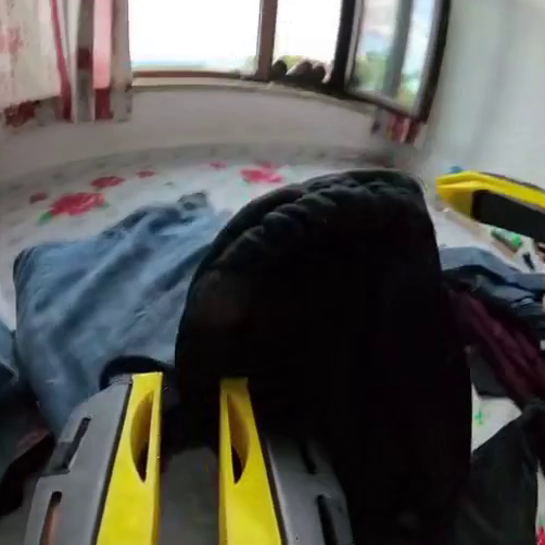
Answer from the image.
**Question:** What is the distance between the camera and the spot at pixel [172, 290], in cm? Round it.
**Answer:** 31 cm from the camera.

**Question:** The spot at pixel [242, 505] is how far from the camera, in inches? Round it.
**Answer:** It's 2 in away.

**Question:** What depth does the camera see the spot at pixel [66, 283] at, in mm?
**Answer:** 291 mm, roughly.

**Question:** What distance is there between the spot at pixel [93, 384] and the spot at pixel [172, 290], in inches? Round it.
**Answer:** 5 in

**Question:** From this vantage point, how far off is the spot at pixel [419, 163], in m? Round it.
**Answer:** 2.06 m or so.

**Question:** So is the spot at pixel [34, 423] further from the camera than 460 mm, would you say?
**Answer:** no

